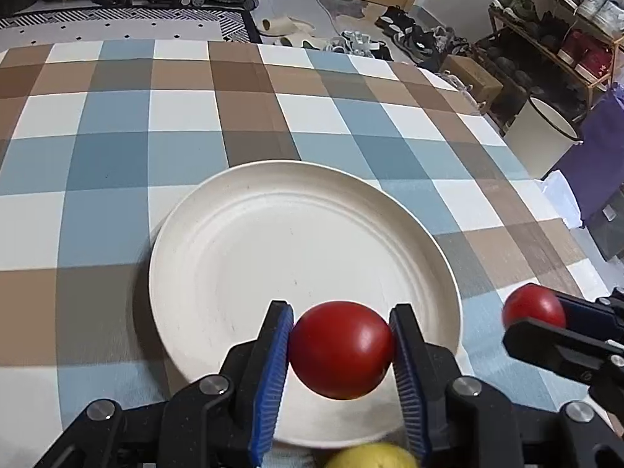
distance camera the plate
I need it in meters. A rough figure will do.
0.27m.
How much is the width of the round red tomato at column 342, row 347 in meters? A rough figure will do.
0.03m.
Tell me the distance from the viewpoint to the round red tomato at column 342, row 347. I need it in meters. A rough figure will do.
0.11m.
